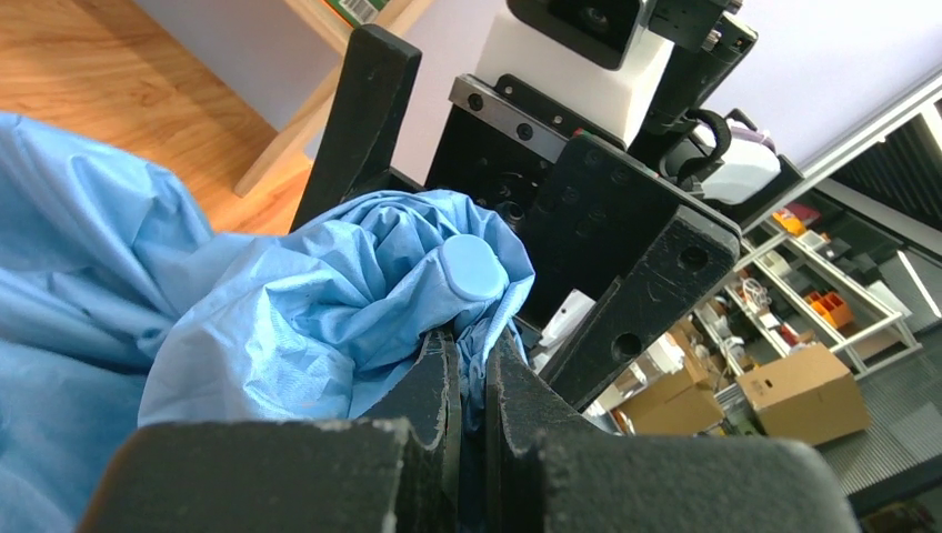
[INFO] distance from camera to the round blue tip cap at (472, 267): 12.2 cm
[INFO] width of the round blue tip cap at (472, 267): 1.4 cm
